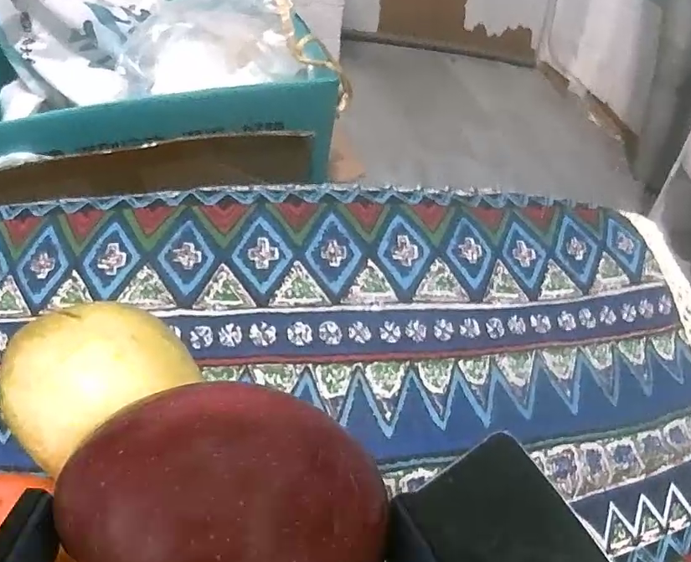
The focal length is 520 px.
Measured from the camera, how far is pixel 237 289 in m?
0.24

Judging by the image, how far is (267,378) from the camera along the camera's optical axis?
8.57 inches

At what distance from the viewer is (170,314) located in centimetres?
22.5

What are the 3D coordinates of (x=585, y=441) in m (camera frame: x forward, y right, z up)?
(0.218, 0.118, -0.069)

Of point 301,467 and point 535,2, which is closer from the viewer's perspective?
point 301,467

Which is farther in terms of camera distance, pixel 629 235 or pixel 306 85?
pixel 306 85

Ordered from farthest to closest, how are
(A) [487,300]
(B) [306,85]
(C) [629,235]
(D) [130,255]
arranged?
(B) [306,85] > (C) [629,235] > (A) [487,300] > (D) [130,255]

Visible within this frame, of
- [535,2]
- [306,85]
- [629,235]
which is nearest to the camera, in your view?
[629,235]

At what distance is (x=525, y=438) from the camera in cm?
21.9

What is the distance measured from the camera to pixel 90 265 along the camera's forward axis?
22.7 centimetres

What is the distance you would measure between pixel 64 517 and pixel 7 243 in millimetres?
196

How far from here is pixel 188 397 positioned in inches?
3.94

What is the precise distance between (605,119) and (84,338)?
1.66m

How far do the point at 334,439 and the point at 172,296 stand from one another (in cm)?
15.0

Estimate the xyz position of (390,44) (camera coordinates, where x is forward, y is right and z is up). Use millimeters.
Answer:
(1522, 176, 745)

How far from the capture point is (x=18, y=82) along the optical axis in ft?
1.48

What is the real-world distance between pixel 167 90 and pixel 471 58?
139.5cm

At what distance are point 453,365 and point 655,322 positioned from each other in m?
0.13

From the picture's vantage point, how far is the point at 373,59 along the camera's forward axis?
4.660 feet

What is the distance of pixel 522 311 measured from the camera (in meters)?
0.26

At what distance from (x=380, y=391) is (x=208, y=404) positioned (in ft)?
0.44

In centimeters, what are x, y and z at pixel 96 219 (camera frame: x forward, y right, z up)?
(23.8, -12.3, 3.4)

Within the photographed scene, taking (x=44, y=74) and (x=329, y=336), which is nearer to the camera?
(x=329, y=336)
